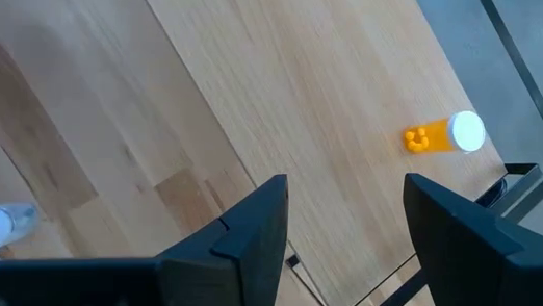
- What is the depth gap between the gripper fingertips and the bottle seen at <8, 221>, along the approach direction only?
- 12.2 centimetres
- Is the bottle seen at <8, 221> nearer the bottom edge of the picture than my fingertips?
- yes
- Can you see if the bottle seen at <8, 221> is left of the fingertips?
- yes
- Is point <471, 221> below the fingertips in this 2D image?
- yes
